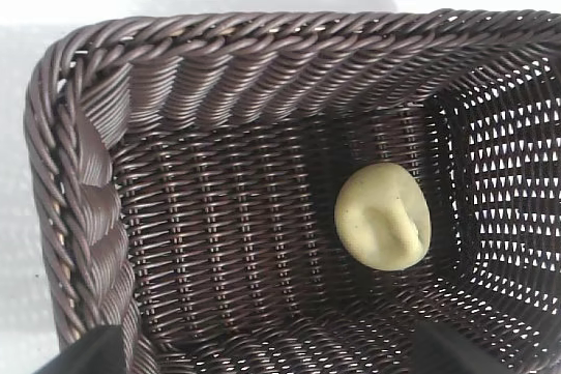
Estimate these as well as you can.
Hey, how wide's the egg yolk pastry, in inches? 2.2
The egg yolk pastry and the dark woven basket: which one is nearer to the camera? dark woven basket
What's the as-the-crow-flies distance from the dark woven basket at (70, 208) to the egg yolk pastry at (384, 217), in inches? 7.5
